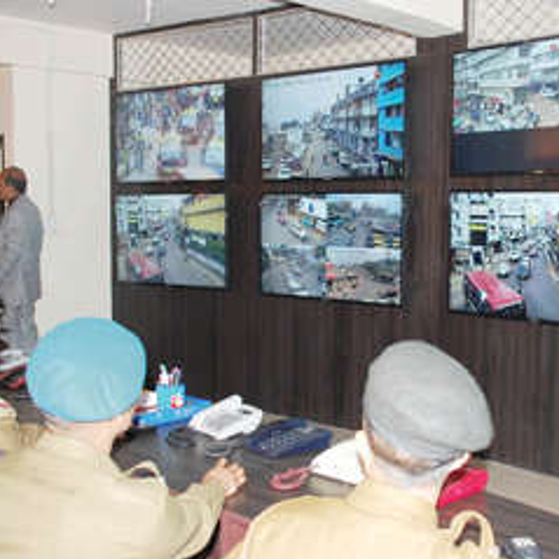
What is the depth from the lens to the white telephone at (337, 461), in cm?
241.9
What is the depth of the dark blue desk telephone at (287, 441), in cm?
270.3
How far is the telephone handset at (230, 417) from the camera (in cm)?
287.9
